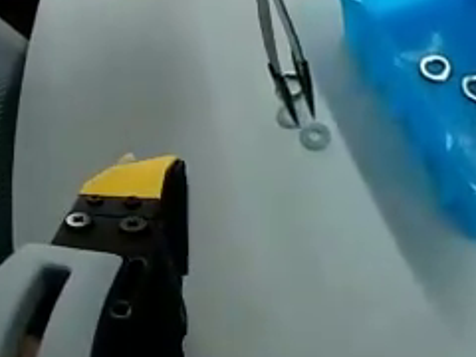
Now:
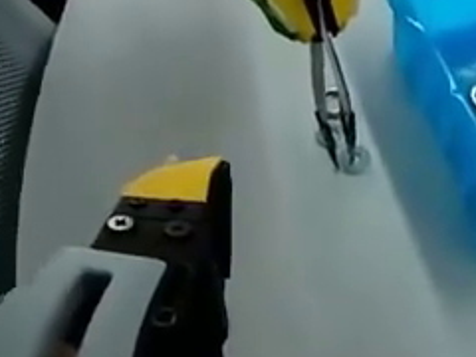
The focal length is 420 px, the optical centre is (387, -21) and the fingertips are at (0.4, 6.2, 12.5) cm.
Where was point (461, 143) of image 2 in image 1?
[413, 113]
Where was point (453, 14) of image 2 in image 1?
out of view
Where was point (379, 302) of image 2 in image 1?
[349, 270]
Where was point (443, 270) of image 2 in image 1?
[406, 237]
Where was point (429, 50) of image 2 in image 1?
[377, 29]
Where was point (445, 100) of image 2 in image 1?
[395, 73]
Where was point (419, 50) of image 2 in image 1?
[367, 30]
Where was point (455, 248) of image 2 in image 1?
[415, 214]
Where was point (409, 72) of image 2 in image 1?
[360, 51]
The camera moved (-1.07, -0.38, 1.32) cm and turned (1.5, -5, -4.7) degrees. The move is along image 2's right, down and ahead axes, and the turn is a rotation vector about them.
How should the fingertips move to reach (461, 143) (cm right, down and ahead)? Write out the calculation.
Same point in image 1: (413, 113)
Lens distortion: too large to triangulate
Estimated depth ≈ 16.9 cm
Right of the camera ≈ 3.2 cm
Down from the camera ≈ 7.1 cm
Offset = (right, down, depth) - fingertips = (3.2, 7.1, 16.9) - (0.4, 6.2, 12.5) = (2.8, 0.9, 4.4) cm
Would closing now pinch that exact spot? no
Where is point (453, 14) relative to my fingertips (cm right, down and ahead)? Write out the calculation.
Same point in image 1: out of view, so can't triangulate
Estimated depth ≈ 25.4 cm
Right of the camera = (x - centre x) × depth / focal length = (453 - 387) × 25.4 / 420 = 4.0 cm
Down from the camera = (y - centre y) × depth / focal length = (14 - (-21)) × 25.4 / 420 = 2.1 cm
Offset = (right, down, depth) - fingertips = (4.0, 2.1, 25.4) - (0.4, 6.2, 12.5) = (3.6, -4.1, 12.9) cm
Would closing now pinch that exact spot? no
